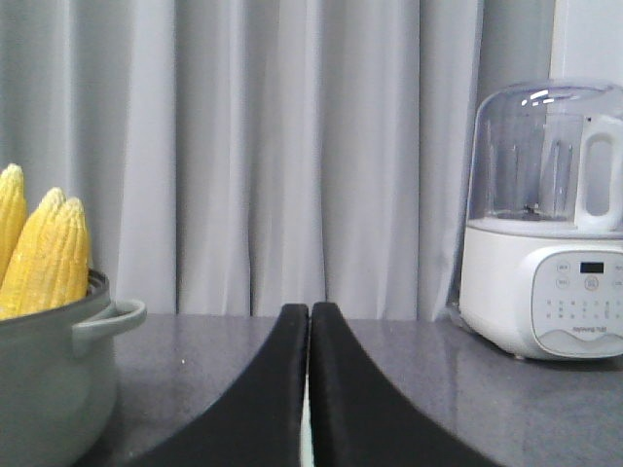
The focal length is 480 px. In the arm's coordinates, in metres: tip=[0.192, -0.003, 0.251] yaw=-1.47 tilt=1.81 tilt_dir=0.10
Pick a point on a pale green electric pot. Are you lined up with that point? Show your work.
Pale green electric pot: at (56, 355)
Going straight down, the gripper lands: below the picture
Error right in the picture ≈ -0.171 m
Error up in the picture ≈ 0.210 m
Picture right, in the arm's axes = (cos(yaw), sin(yaw)) = (cos(-1.47), sin(-1.47)) = (0.101, -0.995)
Picture up, in the arm's axes = (-sin(yaw), cos(yaw)) = (0.995, 0.101)
Move = error right · picture right + error up · picture up = -0.171 · (0.101, -0.995) + 0.210 · (0.995, 0.101) = (0.192, 0.191) m
New position = tip + move = (0.192, -0.003) + (0.192, 0.191) = (0.384, 0.188) m
Length of the move = √(0.192² + 0.191²) = 0.271 m
Lined up (within 0.02 m)? 0.271 ≥ 0.02, so no
